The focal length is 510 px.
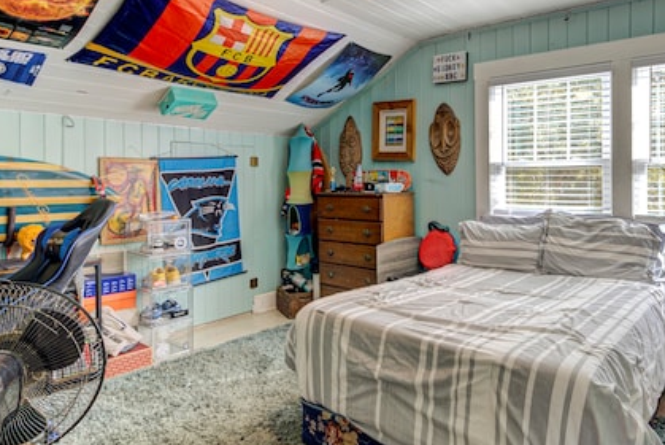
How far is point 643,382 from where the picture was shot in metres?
1.74

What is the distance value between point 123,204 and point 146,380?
1311 mm

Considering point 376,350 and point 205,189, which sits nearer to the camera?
point 376,350

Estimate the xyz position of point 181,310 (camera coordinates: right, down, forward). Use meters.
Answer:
(-1.09, 0.65, 3.92)

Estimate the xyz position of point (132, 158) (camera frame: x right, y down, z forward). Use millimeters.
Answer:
(-1439, -469, 3936)

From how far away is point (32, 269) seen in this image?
74.2 inches

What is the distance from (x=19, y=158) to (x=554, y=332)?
10.7 ft

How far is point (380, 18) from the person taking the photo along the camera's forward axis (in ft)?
12.0

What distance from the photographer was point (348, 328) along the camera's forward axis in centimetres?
213

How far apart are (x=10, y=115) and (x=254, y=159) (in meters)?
1.84

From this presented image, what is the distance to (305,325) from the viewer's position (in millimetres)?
2314

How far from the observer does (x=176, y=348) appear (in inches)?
151

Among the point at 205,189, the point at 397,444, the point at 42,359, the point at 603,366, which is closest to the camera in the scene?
the point at 42,359

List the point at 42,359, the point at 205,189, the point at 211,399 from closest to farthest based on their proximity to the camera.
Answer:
the point at 42,359 < the point at 211,399 < the point at 205,189

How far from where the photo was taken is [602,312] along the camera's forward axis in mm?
2095

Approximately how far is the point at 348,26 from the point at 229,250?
2.11 metres

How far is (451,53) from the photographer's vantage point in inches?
158

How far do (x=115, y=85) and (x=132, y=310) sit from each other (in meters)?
1.61

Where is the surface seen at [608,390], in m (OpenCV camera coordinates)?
(0.83, 0.50, 1.43)

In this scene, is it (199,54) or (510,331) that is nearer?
(510,331)

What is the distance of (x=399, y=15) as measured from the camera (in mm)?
3577

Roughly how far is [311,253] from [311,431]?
259 centimetres

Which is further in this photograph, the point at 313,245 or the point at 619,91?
the point at 313,245
